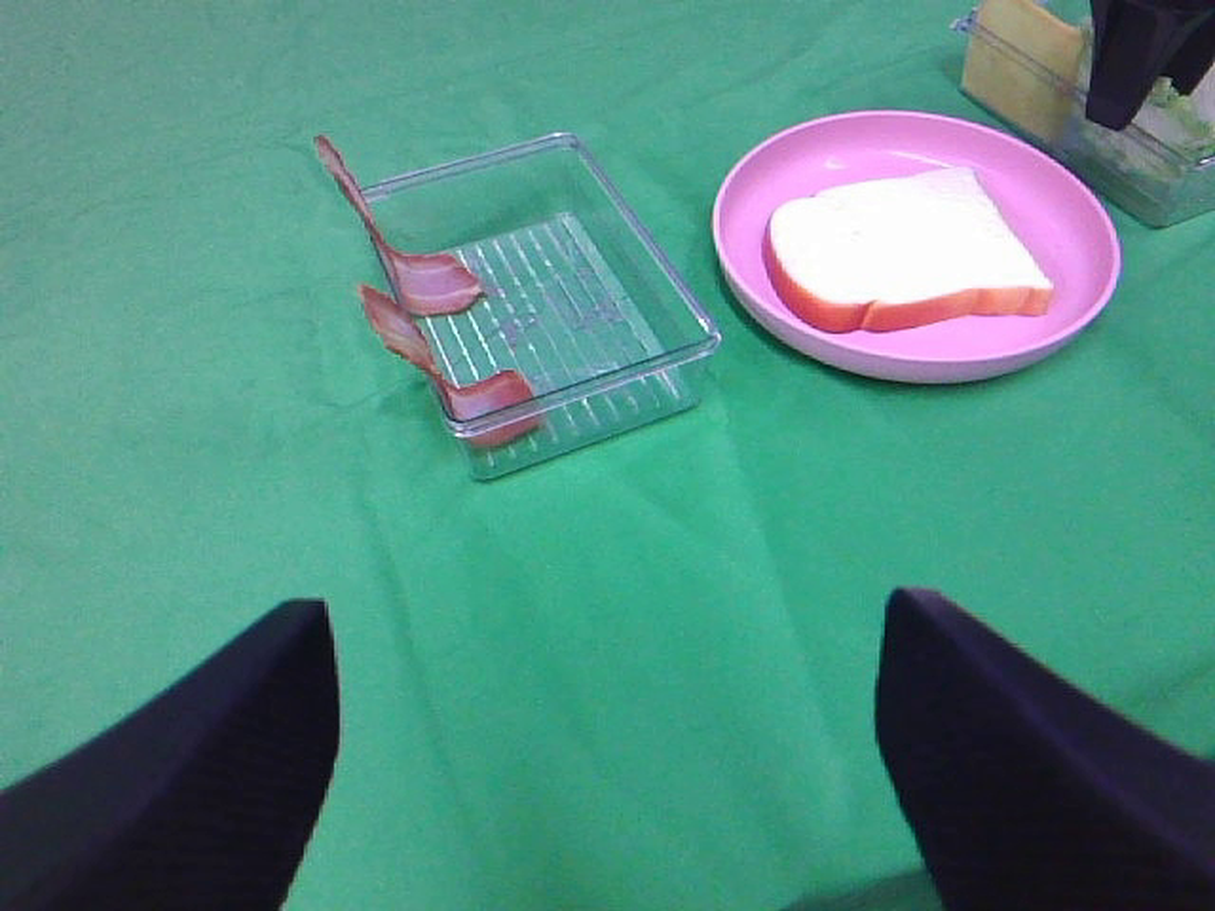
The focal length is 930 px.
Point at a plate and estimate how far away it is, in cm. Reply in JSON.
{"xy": [811, 156], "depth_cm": 57.1}
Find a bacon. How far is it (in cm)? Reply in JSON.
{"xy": [437, 285], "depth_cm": 52.9}
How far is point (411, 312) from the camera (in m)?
0.516
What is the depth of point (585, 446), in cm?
45.4
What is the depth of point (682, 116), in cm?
63.8
